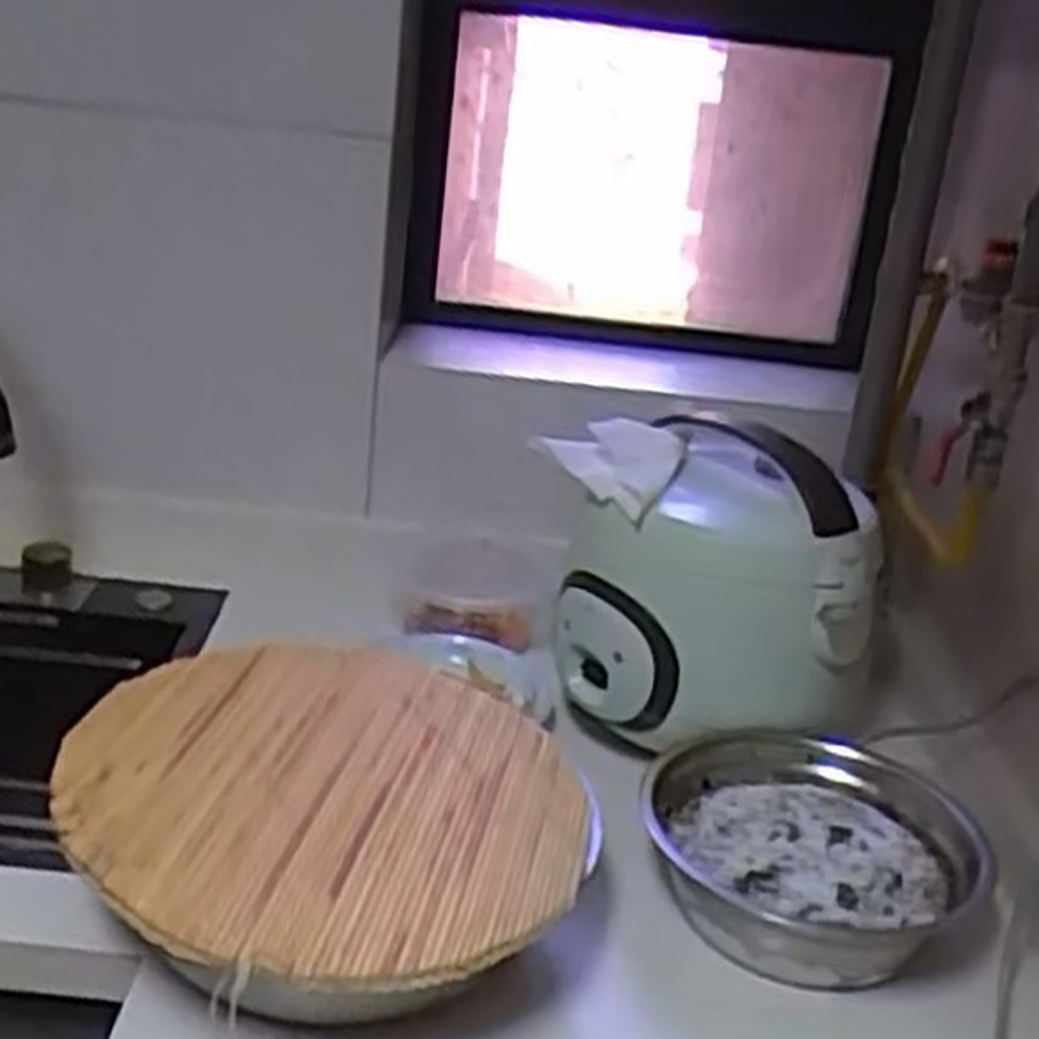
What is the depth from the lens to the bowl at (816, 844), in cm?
91.1
